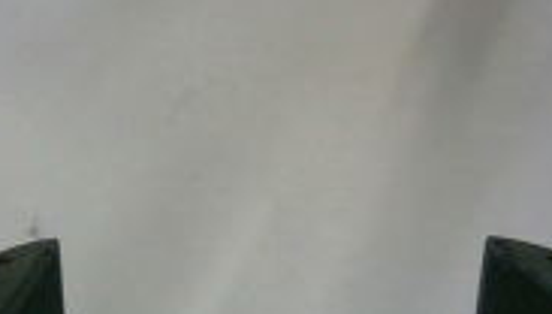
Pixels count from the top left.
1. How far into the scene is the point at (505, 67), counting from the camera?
232 millimeters
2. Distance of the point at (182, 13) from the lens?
218 millimeters
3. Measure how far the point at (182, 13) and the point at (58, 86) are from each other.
47 millimeters
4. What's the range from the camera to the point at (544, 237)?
214 millimeters
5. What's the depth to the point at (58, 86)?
202 millimeters
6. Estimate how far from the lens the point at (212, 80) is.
212 millimeters
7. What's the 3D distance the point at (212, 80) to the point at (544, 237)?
117 millimeters
